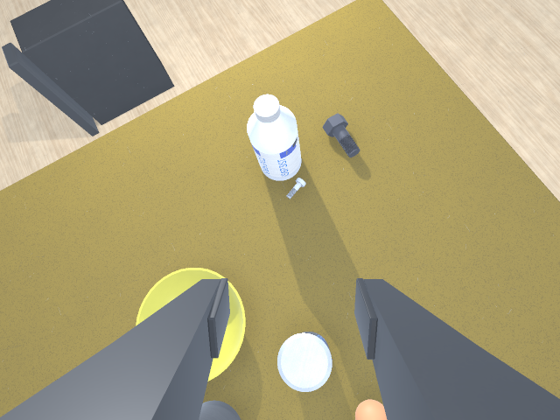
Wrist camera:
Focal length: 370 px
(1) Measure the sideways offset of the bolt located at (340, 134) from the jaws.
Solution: right 2.9 inches
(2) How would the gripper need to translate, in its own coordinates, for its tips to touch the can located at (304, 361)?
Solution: right 0.6 inches, down 7.3 inches, forward 7.2 inches
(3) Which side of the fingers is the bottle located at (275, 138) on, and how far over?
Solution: left 0.8 inches
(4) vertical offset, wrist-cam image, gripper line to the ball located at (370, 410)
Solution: down 11.3 inches
